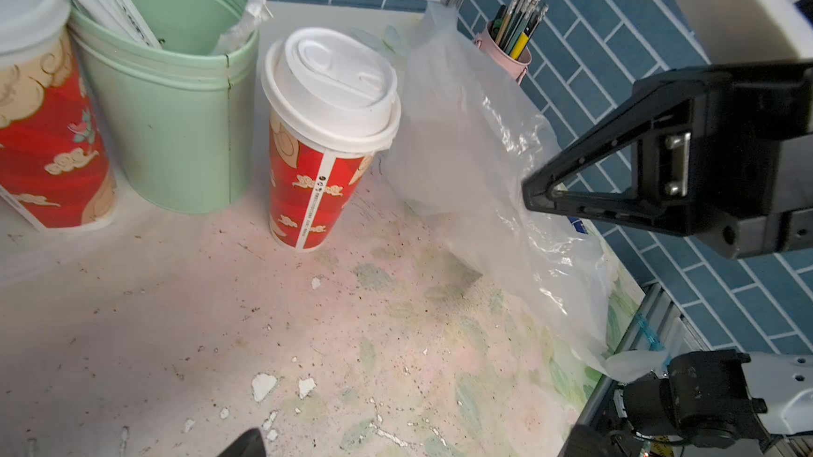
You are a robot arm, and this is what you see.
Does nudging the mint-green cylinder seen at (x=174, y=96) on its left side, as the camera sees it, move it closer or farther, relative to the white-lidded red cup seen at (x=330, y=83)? Closer.
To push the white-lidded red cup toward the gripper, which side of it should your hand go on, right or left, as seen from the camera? Left.
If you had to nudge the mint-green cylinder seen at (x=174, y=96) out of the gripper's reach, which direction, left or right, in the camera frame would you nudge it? Left.
